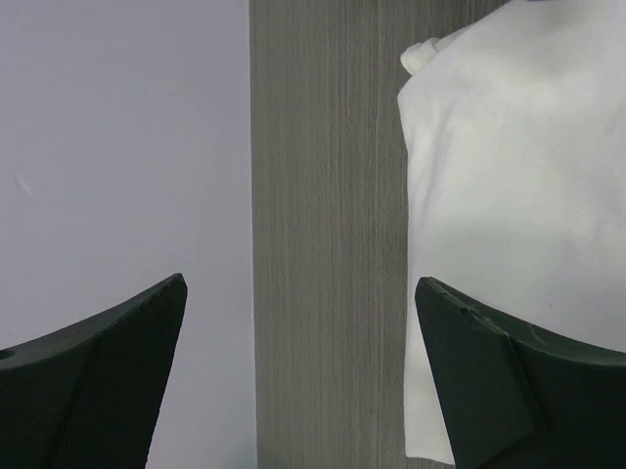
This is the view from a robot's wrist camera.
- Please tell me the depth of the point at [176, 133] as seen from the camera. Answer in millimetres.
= 388
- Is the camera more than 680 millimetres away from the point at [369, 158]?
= nope
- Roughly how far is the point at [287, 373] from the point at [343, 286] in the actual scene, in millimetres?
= 144
